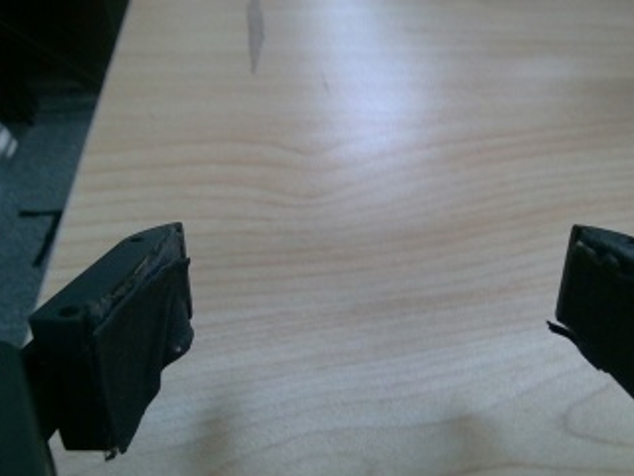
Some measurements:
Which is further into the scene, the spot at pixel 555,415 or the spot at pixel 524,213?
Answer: Looks like the spot at pixel 524,213.
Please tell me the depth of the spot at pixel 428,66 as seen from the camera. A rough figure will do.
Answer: I'd estimate 9 inches.
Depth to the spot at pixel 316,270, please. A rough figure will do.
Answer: 5 inches or so.
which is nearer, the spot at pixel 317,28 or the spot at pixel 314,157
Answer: The spot at pixel 314,157 is closest.
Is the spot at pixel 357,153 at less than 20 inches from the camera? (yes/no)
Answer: Yes.
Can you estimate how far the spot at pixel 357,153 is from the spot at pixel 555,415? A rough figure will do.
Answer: Looks like 5 inches.
